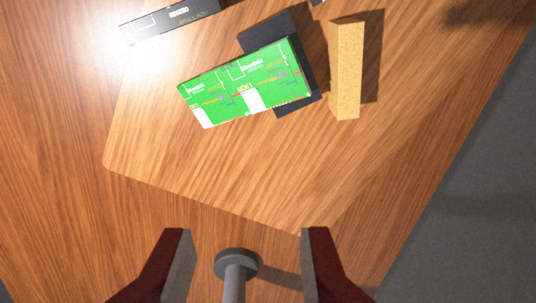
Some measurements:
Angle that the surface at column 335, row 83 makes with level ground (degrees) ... 88°
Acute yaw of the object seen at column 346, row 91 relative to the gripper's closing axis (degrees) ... 84°
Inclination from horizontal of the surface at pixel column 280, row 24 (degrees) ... 0°
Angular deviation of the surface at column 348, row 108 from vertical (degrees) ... 90°
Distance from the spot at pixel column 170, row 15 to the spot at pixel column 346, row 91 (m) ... 0.205m
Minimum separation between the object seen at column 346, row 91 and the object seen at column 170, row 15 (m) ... 0.120m
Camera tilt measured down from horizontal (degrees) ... 59°
